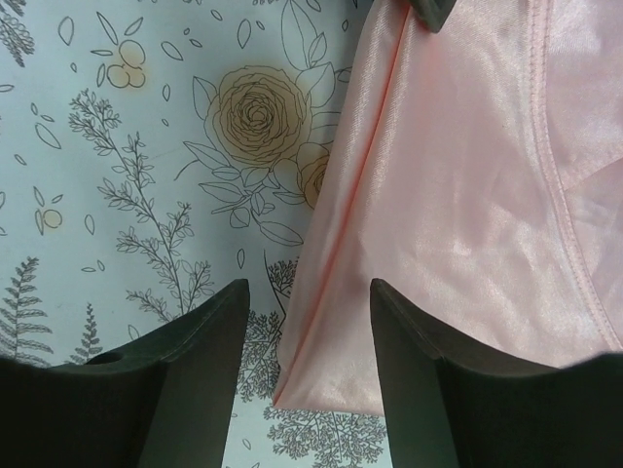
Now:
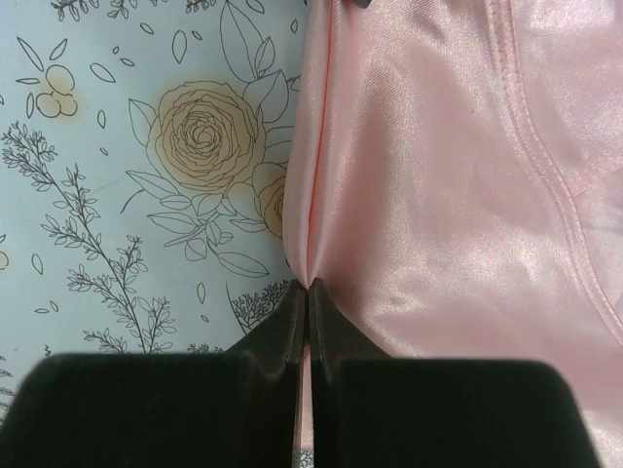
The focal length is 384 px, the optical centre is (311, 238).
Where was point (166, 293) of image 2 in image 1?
[209, 258]
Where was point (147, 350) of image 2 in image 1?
[185, 311]
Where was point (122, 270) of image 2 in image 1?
[169, 234]
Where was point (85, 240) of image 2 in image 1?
[138, 204]
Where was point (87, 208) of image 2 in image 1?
[143, 173]
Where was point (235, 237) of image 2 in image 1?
[276, 208]
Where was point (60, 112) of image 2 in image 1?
[129, 83]
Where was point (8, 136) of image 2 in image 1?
[76, 101]
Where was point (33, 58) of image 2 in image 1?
[109, 32]
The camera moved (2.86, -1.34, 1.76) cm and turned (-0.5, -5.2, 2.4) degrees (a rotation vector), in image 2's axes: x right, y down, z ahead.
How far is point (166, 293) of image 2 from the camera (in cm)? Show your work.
Match in image 1: (209, 258)
Lens distortion: small
Corrected for the turn = (209, 258) rotated by (0.5, 5.2, -2.4) degrees = (246, 258)
Disparity in x = 246 - 166 = 80 px
Pixels from centre = 246 - 311 = -65 px
Depth = (focal length * move right - pixels from centre * move ahead) / disparity = (384 * 2.86 - (-65) * 1.76) / 80 = (1098.24 - (-114.4)) / 80 = 1212.64 / 80 = 15.2 cm
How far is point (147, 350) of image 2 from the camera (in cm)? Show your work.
Match in image 1: (185, 311)
Lens distortion: small
Corrected for the turn = (185, 311) rotated by (0.5, 5.2, -2.4) degrees = (226, 310)
Disparity in x = 226 - 147 = 79 px
Pixels from centre = 226 - 311 = -85 px
Depth = (focal length * move right - pixels from centre * move ahead) / disparity = (384 * 2.86 - (-85) * 1.76) / 79 = (1098.24 - (-149.6)) / 79 = 1247.84 / 79 = 15.8 cm
